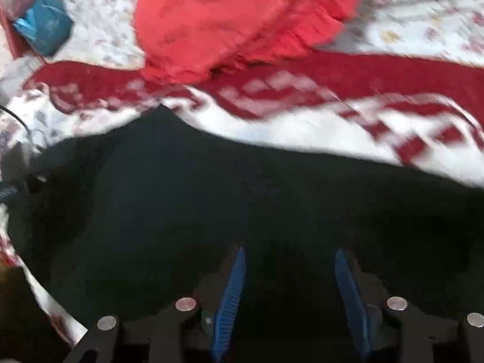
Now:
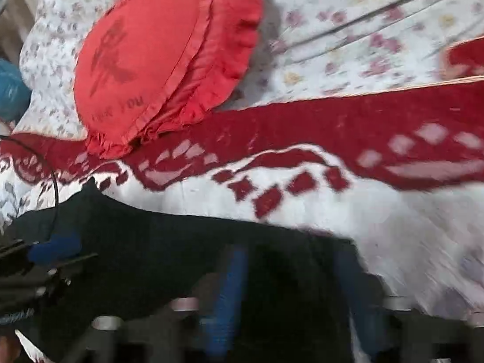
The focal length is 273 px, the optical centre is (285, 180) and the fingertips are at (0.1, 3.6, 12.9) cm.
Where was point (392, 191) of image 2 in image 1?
out of view
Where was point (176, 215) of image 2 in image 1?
[293, 151]
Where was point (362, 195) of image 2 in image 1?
out of view
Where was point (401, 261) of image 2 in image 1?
out of view
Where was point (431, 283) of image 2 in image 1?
out of view
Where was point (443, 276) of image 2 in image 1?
out of view
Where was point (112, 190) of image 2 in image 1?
[185, 117]
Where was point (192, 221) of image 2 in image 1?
[319, 160]
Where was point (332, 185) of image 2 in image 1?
[478, 144]
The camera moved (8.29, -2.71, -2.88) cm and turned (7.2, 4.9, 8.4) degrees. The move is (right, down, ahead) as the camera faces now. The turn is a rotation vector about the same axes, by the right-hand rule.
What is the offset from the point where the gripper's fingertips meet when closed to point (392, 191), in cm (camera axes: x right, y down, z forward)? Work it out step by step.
Match in image 1: out of view, so can't triangulate
Estimated depth ≈ 16.9 cm
Right of the camera ≈ 7.0 cm
Down from the camera ≈ 0.7 cm
Offset = (right, down, depth) - fingertips = (7.0, 0.7, 16.9) - (0.1, 3.6, 12.9) = (6.9, -2.9, 4.0) cm
Between the fingers? no
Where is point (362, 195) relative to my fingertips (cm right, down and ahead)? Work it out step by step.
Match in image 1: out of view, so can't triangulate
Estimated depth ≈ 17.5 cm
Right of the camera ≈ 5.1 cm
Down from the camera ≈ 1.0 cm
Offset = (right, down, depth) - fingertips = (5.1, 1.0, 17.5) - (0.1, 3.6, 12.9) = (5.0, -2.6, 4.6) cm
Between the fingers? no
